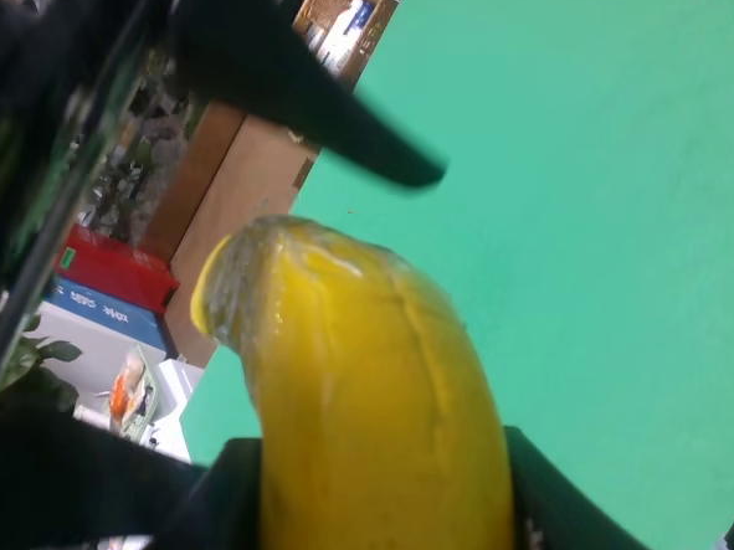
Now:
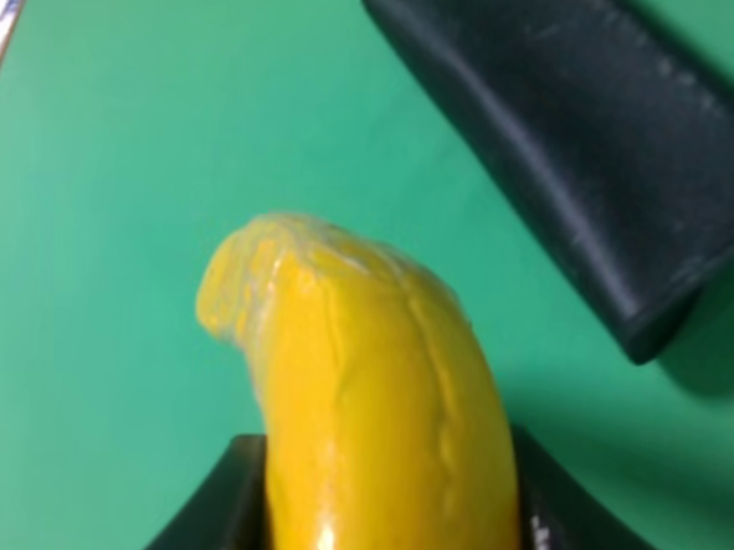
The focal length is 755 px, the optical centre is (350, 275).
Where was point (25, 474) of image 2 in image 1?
hidden
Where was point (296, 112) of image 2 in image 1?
[686, 151]
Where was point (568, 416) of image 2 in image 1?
out of view
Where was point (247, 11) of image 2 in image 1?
[639, 42]
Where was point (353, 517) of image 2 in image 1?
moved
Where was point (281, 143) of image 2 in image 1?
[662, 182]
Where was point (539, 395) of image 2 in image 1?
out of view
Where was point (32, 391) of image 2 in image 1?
hidden
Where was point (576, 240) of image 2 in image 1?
out of view
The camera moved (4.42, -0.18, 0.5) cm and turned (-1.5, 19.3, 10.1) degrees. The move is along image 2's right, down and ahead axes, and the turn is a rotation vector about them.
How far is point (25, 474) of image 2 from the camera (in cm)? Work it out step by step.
In image 1: hidden, so can't triangulate
Depth ≈ 45.4 cm
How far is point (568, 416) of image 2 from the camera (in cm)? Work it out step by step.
In image 1: out of view, so can't triangulate
Depth ≈ 24.8 cm
